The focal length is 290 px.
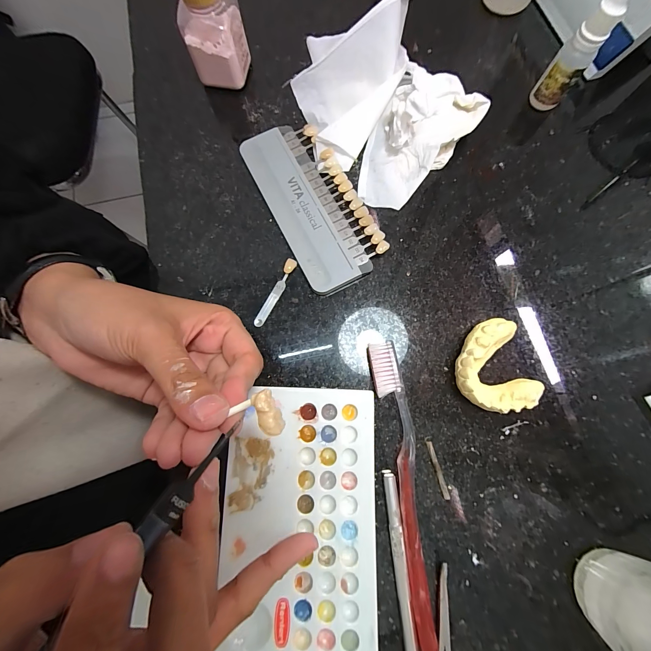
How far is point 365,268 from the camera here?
21.8cm

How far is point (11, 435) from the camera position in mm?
160

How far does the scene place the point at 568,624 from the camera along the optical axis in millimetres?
172

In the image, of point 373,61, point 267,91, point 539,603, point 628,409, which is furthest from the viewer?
point 267,91

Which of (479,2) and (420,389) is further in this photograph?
(479,2)

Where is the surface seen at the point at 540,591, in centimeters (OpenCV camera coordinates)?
(13.1, 16.2, 17.6)

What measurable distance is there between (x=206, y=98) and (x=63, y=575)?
331 millimetres

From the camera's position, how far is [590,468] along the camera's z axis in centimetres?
19.1

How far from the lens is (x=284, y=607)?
0.167m

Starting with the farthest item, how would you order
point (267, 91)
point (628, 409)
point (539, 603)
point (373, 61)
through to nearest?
point (267, 91)
point (373, 61)
point (628, 409)
point (539, 603)

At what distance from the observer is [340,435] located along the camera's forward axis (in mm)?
188

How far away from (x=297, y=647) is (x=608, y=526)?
0.204m

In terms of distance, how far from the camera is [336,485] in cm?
18.1

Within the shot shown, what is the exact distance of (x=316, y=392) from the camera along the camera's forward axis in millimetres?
193

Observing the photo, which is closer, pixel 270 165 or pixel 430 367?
pixel 430 367

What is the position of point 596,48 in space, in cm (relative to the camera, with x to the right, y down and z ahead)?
(19.7, -20.1, 21.0)

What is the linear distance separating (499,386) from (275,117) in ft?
0.936

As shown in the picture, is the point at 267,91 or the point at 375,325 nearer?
the point at 375,325

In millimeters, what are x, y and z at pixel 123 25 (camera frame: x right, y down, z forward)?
(-712, -1060, 1021)

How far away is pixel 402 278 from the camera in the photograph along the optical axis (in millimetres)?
222

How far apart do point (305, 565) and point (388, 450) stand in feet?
0.272

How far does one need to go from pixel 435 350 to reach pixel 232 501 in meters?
0.167

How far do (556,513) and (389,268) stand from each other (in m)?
0.196
